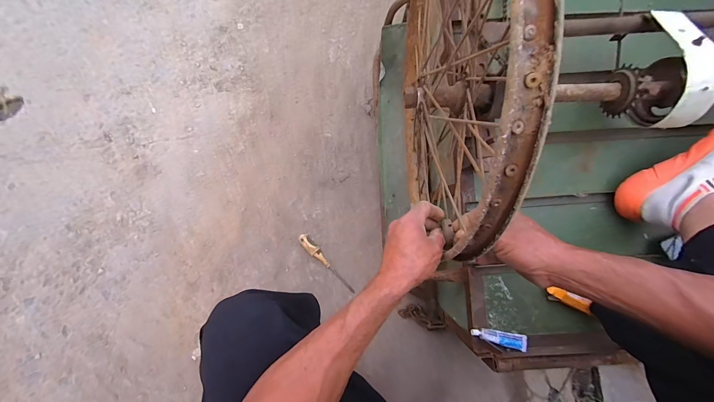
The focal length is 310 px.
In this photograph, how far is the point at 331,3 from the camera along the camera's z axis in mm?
1192

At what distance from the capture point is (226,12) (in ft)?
3.79

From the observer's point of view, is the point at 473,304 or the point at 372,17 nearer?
the point at 473,304

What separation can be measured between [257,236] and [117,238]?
0.39 m

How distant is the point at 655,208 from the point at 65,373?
4.336ft

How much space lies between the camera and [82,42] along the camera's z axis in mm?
1061

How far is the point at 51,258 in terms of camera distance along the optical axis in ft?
2.76

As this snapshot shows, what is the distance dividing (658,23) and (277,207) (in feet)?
2.93

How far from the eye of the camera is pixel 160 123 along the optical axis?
3.248ft

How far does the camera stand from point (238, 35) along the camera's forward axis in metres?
1.12

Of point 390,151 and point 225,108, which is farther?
point 225,108

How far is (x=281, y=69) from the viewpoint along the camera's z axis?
107.4cm

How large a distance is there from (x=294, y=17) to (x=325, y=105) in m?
0.40

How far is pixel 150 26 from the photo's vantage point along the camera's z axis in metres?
1.11

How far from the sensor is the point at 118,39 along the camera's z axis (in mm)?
1078

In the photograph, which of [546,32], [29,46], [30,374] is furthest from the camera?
[29,46]

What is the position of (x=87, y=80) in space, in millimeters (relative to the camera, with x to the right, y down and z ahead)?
(-899, -401, 1025)

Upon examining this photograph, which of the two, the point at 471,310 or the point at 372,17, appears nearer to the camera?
the point at 471,310

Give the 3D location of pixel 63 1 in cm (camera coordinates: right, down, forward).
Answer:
(-106.5, -72.4, 111.8)

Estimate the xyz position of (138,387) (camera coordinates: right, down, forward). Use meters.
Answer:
(-0.542, 0.464, 0.763)

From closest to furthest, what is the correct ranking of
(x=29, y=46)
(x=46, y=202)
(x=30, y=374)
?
(x=30, y=374) < (x=46, y=202) < (x=29, y=46)

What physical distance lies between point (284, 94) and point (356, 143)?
30.2 cm

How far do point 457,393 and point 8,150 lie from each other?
1457 mm
